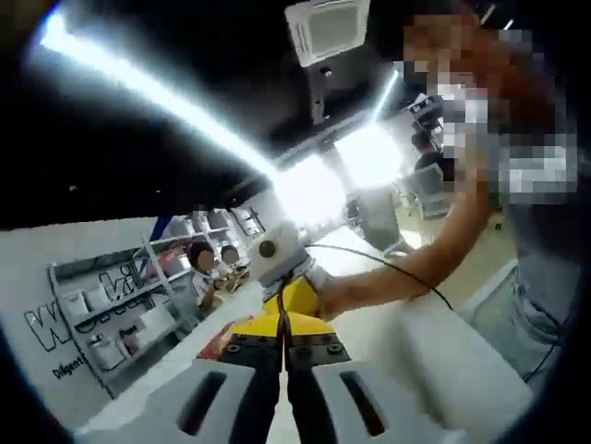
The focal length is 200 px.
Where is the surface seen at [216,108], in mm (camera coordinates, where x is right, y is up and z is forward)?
(-980, 1526, 2120)

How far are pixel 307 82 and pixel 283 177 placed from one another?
288.1cm

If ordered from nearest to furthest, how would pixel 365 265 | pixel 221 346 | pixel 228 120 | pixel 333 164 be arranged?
pixel 221 346 < pixel 365 265 < pixel 228 120 < pixel 333 164

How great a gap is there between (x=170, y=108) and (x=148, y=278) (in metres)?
2.468

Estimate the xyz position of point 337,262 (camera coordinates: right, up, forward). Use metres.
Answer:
(0.227, -0.184, 0.917)

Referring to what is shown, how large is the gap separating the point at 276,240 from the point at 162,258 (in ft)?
11.794

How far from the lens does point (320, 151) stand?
4.865 metres

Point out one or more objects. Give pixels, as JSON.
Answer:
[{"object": "white table", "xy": [434, 356]}]

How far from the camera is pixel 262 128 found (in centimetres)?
321.3

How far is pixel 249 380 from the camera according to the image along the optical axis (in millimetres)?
49

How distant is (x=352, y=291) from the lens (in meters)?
0.299

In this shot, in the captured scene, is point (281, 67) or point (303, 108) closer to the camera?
point (281, 67)

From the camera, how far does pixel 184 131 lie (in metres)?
2.097

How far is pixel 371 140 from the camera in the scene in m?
4.561

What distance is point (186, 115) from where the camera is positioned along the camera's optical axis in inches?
66.14

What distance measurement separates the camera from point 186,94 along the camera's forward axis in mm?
1591

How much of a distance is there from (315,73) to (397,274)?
3.054 metres

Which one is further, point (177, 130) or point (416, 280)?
point (177, 130)
